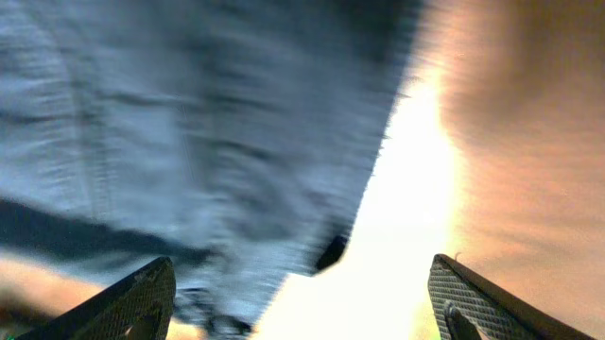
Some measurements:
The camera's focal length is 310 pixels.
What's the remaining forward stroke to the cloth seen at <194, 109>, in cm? about 3cm
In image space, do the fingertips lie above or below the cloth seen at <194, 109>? below
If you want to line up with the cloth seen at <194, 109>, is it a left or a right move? left
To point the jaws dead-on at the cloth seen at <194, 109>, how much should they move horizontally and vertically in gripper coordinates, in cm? left: 4cm / up: 5cm
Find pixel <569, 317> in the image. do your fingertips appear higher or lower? higher
